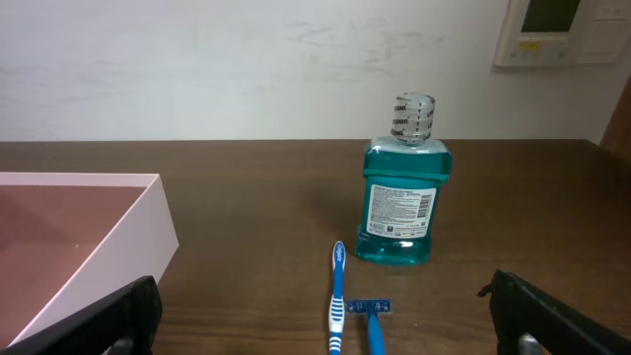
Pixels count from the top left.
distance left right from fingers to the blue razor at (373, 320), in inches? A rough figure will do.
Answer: 2 inches to the right
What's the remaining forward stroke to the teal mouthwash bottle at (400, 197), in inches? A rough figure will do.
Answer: approximately 7 inches
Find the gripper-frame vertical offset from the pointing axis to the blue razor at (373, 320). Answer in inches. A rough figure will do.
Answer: 6 inches down
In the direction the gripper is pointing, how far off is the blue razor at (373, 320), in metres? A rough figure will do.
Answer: approximately 0.11 metres
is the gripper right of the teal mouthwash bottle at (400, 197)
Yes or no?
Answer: no
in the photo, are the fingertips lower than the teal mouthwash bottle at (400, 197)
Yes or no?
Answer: yes
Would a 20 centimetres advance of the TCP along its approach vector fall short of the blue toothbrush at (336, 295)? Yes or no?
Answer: no
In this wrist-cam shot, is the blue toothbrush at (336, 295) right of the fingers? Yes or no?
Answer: yes
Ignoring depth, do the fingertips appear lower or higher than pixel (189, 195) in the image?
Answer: lower
